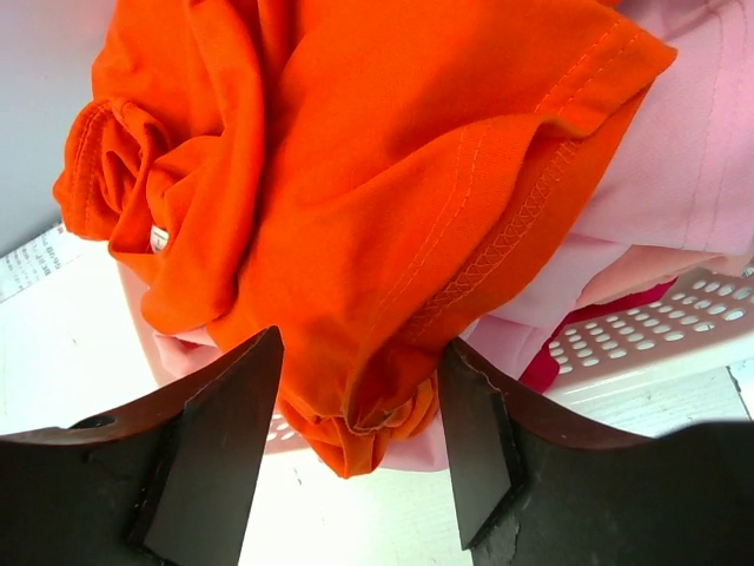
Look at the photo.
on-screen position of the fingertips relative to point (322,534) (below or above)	above
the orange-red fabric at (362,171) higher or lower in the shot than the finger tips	higher
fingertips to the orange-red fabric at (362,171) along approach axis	0.042 m
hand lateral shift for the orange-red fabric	0.001 m right
